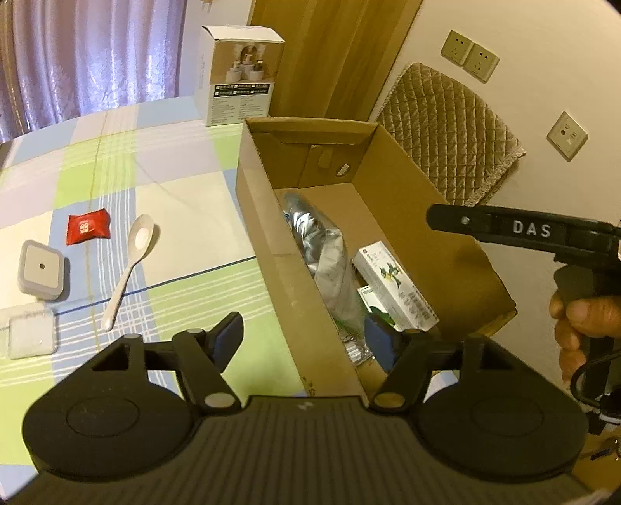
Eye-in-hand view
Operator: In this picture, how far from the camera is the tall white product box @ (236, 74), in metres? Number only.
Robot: 0.444
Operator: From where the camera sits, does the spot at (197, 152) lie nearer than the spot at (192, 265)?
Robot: No.
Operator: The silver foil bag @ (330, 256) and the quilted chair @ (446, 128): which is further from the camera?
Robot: quilted chair
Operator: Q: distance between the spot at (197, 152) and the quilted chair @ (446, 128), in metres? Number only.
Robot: 0.609
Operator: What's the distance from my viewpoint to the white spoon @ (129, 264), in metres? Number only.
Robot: 0.313
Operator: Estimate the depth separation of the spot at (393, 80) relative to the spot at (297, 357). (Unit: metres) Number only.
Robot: 0.516
